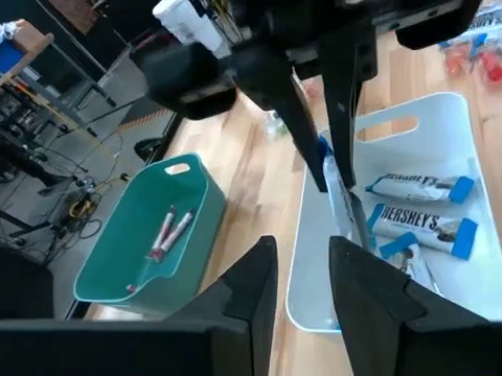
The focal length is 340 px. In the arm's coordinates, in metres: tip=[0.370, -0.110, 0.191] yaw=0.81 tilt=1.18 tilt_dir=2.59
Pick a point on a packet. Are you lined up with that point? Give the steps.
Packet: at (333, 180)
Spot straight below the gripper: below the picture
Gap right in the picture: about 0.006 m
Gap up in the picture: about 0.059 m
Picture right, in the arm's axes = (cos(yaw), sin(yaw)) = (cos(0.81), sin(0.81)) = (0.689, 0.724)
Picture up, in the arm's axes = (-sin(yaw), cos(yaw)) = (-0.724, 0.689)
Move = gap right * picture right + gap up * picture up = 0.006 * (0.689, 0.724) + 0.059 * (-0.724, 0.689) = (-0.039, 0.045) m
Goal = tip + move = (0.370, -0.110) + (-0.039, 0.045) = (0.331, -0.065) m
Length of the move = sqrt((-0.039)^2 + 0.045^2) = 0.060 m
Lined up (within 0.02 m)? 0.060 >= 0.02, so no
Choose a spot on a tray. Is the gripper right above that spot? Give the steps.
Tray: at (448, 141)
Spot straight below the gripper: below the picture
Gap right in the picture: about 0.088 m
Gap up in the picture: about 0.183 m
Picture right, in the arm's axes = (cos(yaw), sin(yaw)) = (cos(0.81), sin(0.81)) = (0.689, 0.724)
Picture up, in the arm's axes = (-sin(yaw), cos(yaw)) = (-0.724, 0.689)
Move = gap right * picture right + gap up * picture up = 0.088 * (0.689, 0.724) + 0.183 * (-0.724, 0.689) = (-0.072, 0.190) m
Goal = tip + move = (0.370, -0.110) + (-0.072, 0.190) = (0.298, 0.080) m
Length of the move = sqrt((-0.072)^2 + 0.190^2) = 0.203 m
Lined up (within 0.02 m)? 0.203 >= 0.02, so no
